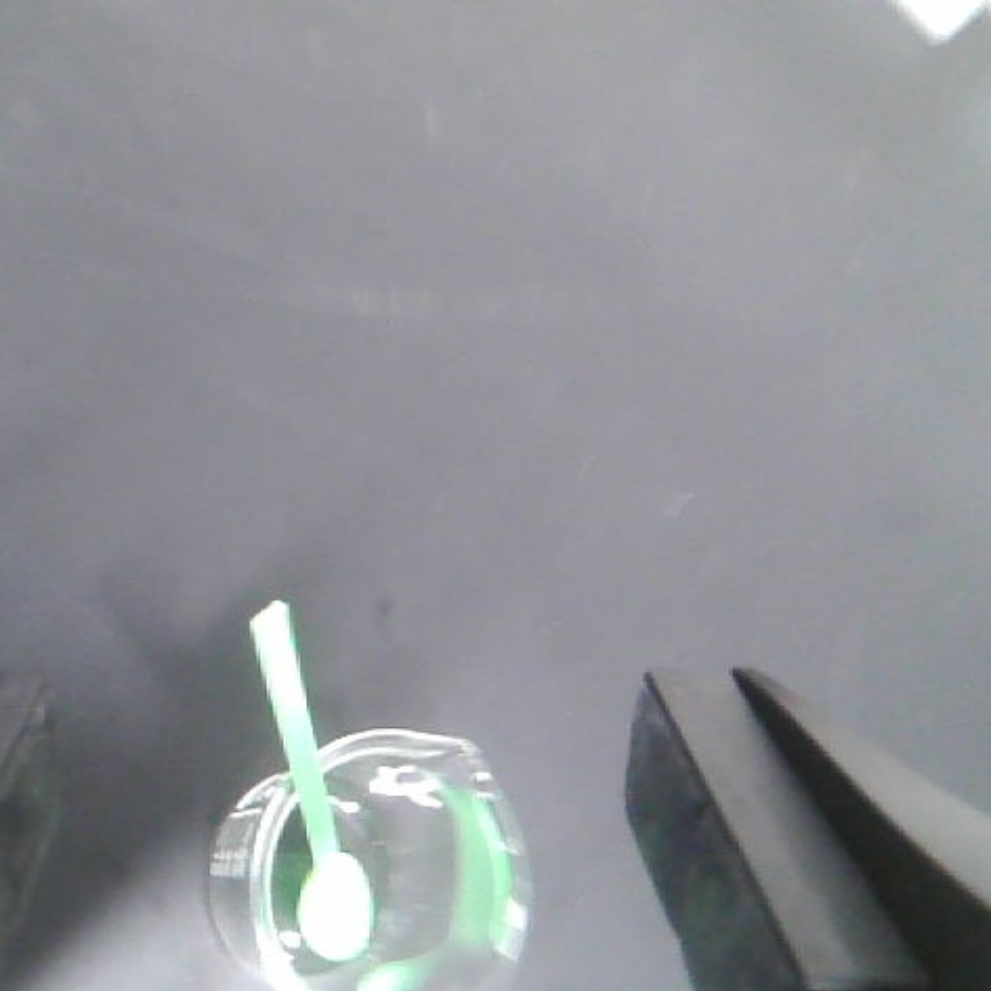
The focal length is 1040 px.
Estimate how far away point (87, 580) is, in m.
0.234
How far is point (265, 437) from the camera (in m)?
0.258
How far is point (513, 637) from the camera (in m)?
0.257
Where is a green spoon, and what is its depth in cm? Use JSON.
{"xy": [336, 908], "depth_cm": 23.4}
